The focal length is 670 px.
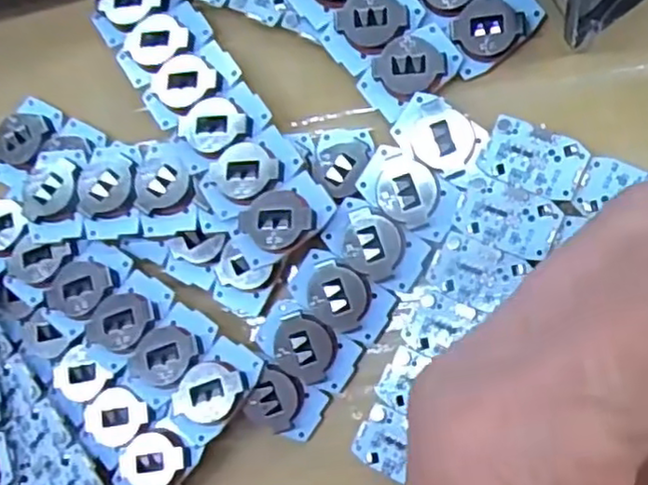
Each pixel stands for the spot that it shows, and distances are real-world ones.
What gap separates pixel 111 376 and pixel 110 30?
108mm

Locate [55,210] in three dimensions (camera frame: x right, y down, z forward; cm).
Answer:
(-7.9, -0.9, 22.8)

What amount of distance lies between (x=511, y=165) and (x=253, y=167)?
2.93 inches

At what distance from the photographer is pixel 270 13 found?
0.219 metres

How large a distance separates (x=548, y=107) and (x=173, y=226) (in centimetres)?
11.8

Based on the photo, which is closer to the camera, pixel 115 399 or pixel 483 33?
pixel 483 33

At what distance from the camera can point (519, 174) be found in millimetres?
185

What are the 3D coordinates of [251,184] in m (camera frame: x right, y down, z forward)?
(-0.019, -0.016, 0.202)

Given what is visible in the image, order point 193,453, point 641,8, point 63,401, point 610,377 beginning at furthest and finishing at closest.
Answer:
point 63,401, point 193,453, point 641,8, point 610,377

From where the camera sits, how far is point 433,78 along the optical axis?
0.196 m

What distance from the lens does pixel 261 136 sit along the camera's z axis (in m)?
0.209

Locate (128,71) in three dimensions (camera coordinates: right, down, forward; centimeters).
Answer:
(-5.8, -5.2, 23.0)

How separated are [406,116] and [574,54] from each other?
52mm

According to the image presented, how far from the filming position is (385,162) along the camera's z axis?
0.648ft

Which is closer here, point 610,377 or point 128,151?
point 610,377

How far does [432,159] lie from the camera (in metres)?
0.192

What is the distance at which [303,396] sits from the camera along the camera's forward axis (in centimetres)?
20.3

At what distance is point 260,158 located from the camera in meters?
0.204

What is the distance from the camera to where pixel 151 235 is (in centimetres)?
22.2

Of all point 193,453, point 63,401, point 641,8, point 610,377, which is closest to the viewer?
point 610,377

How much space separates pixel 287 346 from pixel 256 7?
0.341 ft

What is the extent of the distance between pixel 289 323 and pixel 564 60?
111 millimetres

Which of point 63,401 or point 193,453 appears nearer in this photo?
point 193,453
